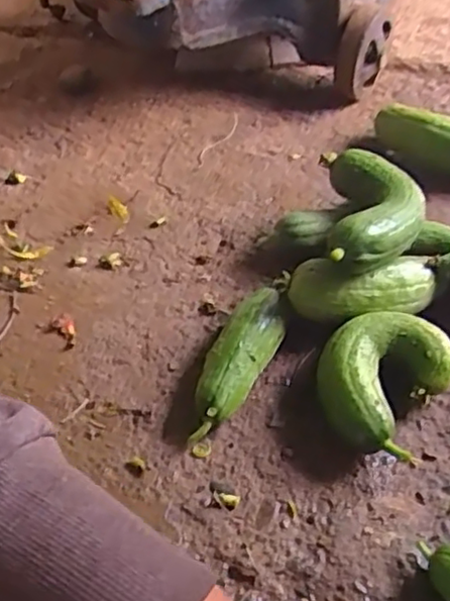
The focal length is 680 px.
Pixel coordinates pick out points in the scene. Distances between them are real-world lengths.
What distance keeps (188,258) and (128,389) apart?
189 mm

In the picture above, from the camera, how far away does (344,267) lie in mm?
632

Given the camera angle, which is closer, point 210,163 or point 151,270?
point 151,270

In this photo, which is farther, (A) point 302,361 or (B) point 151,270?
(B) point 151,270

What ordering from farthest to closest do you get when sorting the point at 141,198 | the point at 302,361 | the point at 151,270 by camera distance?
the point at 141,198 → the point at 151,270 → the point at 302,361

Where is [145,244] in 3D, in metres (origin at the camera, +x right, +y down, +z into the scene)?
(-0.091, -0.063, 0.780)

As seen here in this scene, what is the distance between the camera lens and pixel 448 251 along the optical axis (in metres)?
0.70

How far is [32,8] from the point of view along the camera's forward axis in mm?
1245

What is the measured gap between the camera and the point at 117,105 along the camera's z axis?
1010 millimetres

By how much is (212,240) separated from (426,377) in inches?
11.80

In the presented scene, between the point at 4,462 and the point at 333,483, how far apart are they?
41.6 cm

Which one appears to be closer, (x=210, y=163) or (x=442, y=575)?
(x=442, y=575)

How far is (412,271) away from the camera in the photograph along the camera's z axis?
2.216ft

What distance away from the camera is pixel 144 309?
2.357 feet

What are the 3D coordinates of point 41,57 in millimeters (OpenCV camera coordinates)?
(-296, -392, 1115)

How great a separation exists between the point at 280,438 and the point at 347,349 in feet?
0.33

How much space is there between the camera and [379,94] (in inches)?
39.66

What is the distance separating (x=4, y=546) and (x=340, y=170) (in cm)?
62.6

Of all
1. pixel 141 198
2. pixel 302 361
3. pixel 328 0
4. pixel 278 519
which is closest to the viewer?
pixel 278 519

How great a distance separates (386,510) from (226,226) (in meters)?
0.38

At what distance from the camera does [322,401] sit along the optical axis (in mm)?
603

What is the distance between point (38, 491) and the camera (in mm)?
209

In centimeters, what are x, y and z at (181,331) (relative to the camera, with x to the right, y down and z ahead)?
(-4.5, 3.2, 69.4)
